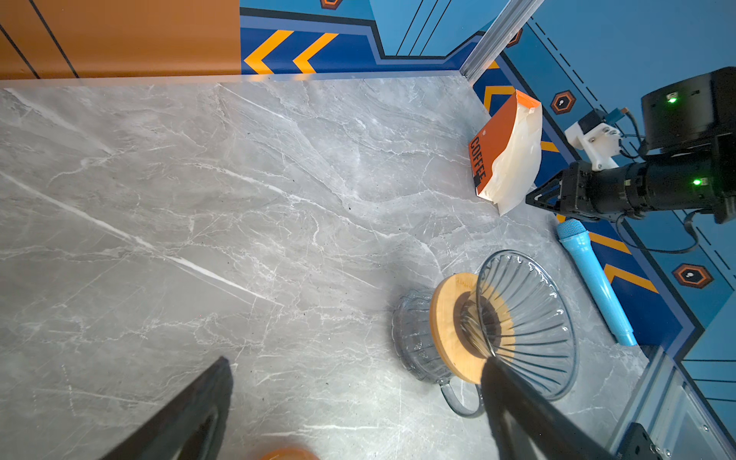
camera-to-spot at (580, 309) minus camera-to-spot at (280, 425)?
A. 432 mm
B. 235 mm

B.

Determine the distance from the spot at (580, 309) to the spot at (62, 272).
A. 756 mm
B. 1319 mm

A.

Depth estimate for the spot at (292, 155), please.
A. 1026 mm
B. 628 mm
C. 385 mm

C.

camera to the spot at (250, 170) distance pls
A. 593 mm
B. 351 mm
C. 1690 mm
D. 1001 mm

B.

Please tell me the depth of the spot at (621, 22) as seen from the camera.
A. 224 mm
B. 50 mm
C. 476 mm
D. 105 mm

C.

the depth at the spot at (62, 272)?
A. 383 mm
B. 242 mm

B.

Estimate the camera's range to the spot at (362, 436).
A. 282 mm
B. 1668 mm
C. 922 mm
D. 510 mm

A.

